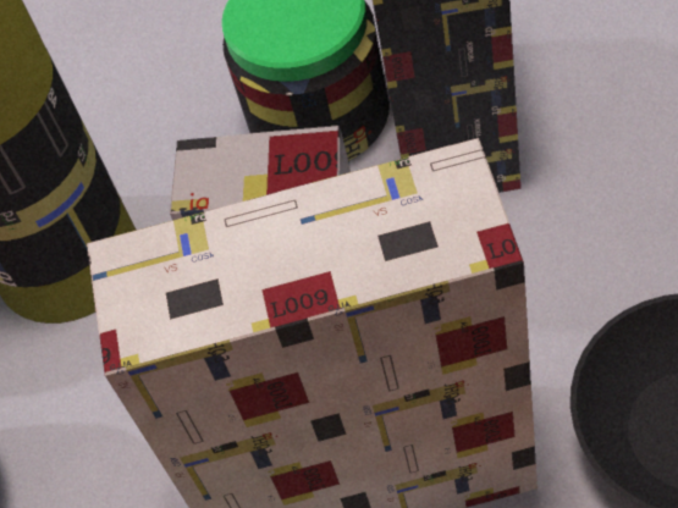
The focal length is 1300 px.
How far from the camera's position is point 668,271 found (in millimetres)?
702

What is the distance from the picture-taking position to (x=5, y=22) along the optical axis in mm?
583

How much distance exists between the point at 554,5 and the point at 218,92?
0.219m

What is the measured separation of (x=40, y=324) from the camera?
0.744m

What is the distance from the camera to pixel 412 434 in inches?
22.26

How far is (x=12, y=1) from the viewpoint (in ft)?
1.932

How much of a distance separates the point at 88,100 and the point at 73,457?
0.250 m

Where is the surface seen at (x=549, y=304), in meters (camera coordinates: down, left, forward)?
(0.027, -0.113, 0.701)

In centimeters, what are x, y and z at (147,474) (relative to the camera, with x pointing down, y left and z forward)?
(11.6, 10.1, 68.2)

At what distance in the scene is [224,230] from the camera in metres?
0.500

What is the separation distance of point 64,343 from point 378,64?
239 millimetres

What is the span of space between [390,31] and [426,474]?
0.695 ft

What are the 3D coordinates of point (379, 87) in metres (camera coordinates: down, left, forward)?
(-0.096, -0.023, 0.751)

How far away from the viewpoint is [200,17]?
0.859m

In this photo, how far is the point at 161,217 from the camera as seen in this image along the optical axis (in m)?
0.773

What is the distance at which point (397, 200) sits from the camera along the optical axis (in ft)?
1.624
